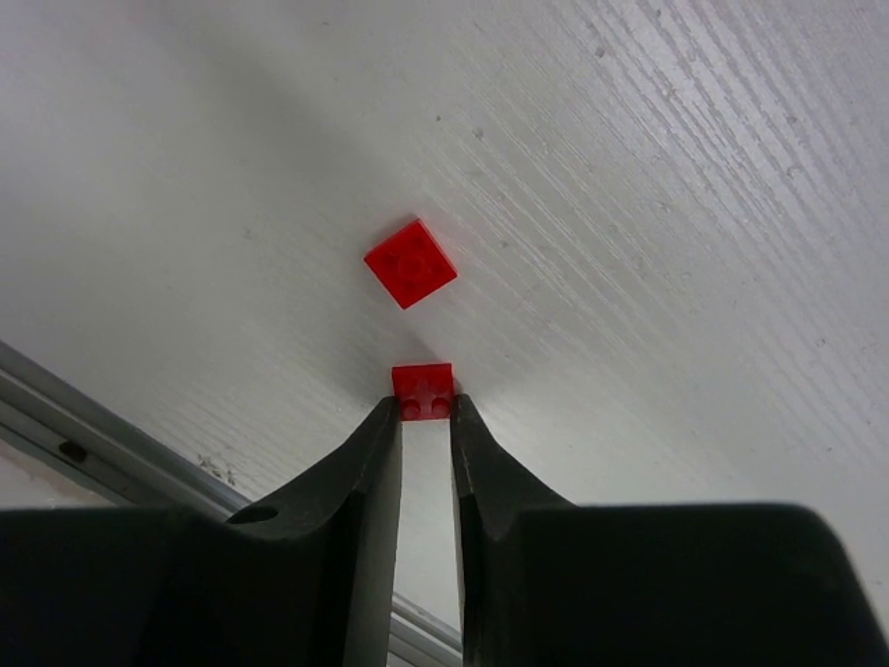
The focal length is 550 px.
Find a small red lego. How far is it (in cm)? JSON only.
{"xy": [422, 384], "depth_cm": 14.6}
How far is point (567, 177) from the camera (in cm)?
12.1
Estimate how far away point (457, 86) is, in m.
0.112
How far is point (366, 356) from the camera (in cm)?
14.4
